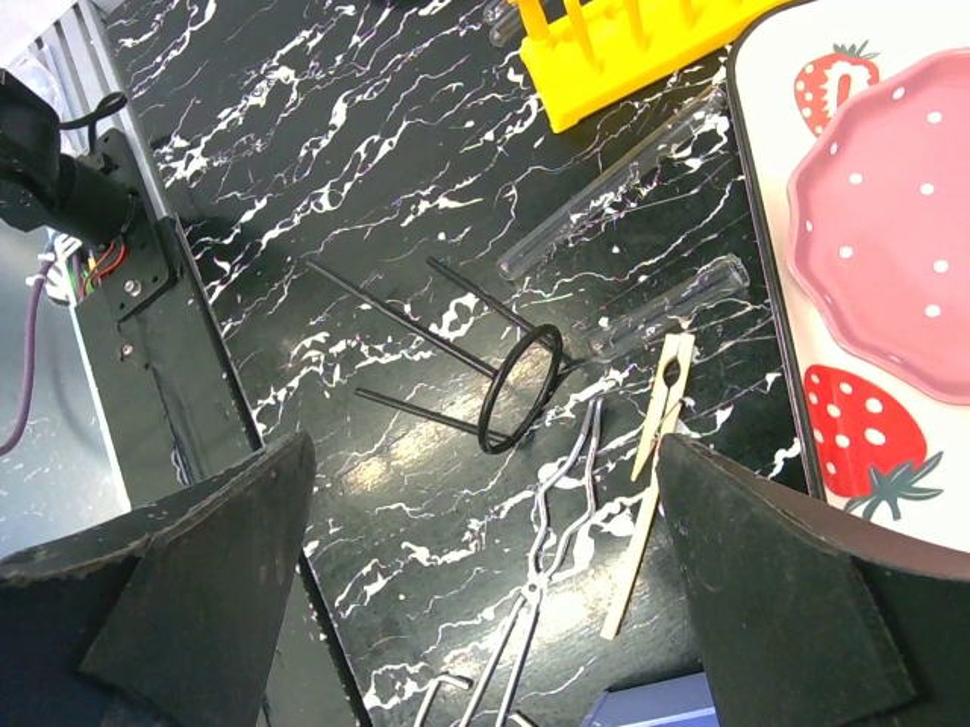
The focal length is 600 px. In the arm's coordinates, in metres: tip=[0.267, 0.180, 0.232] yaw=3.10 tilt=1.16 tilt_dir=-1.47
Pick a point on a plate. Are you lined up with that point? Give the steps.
Plate: at (876, 250)
Going straight down, the gripper lands at: (604, 495)
Gap right in the image ~ 0.158 m
Gap up in the image ~ 0.126 m
Image right, in the arm's axes = (cos(yaw), sin(yaw)) = (cos(3.10), sin(3.10)) = (-0.999, 0.042)
Image up, in the arm's axes = (-sin(yaw), cos(yaw)) = (-0.042, -0.999)
Move = gap right * image right + gap up * image up = 0.158 * (-0.999, 0.042) + 0.126 * (-0.042, -0.999) = (-0.163, -0.119) m
Goal = tip + move = (0.267, 0.180) + (-0.163, -0.119) = (0.104, 0.061) m
Distance to move = sqrt((-0.163)**2 + (-0.119)**2) = 0.202 m
Lined up (within 0.02 m)? 0.202 >= 0.02, so no
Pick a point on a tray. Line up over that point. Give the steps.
Tray: at (884, 420)
Going straight down, the gripper lands at: (604, 495)
Gap right in the image ~ 0.151 m
Gap up in the image ~ 0.034 m
Image right, in the arm's axes = (cos(yaw), sin(yaw)) = (cos(3.10), sin(3.10)) = (-0.999, 0.042)
Image up, in the arm's axes = (-sin(yaw), cos(yaw)) = (-0.042, -0.999)
Move = gap right * image right + gap up * image up = 0.151 * (-0.999, 0.042) + 0.034 * (-0.042, -0.999) = (-0.152, -0.028) m
Goal = tip + move = (0.267, 0.180) + (-0.152, -0.028) = (0.115, 0.152) m
Distance to move = sqrt((-0.152)**2 + (-0.028)**2) = 0.155 m
Lined up already (within 0.02 m)? 0.155 >= 0.02, so no
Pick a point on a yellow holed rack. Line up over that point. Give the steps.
Yellow holed rack: at (587, 59)
Going straight down, the gripper lands at: (604, 495)
Gap right in the image ~ 0.009 m, ignoring height (the point only appears left of the landing spot because of the viewpoint)
Gap up in the image ~ 0.286 m
Image right, in the arm's axes = (cos(yaw), sin(yaw)) = (cos(3.10), sin(3.10)) = (-0.999, 0.042)
Image up, in the arm's axes = (-sin(yaw), cos(yaw)) = (-0.042, -0.999)
Move = gap right * image right + gap up * image up = 0.009 * (-0.999, 0.042) + 0.286 * (-0.042, -0.999) = (-0.021, -0.285) m
Goal = tip + move = (0.267, 0.180) + (-0.021, -0.285) = (0.246, -0.105) m
Distance to move = sqrt((-0.021)**2 + (-0.285)**2) = 0.286 m
Lined up already (within 0.02 m)? 0.286 >= 0.02, so no
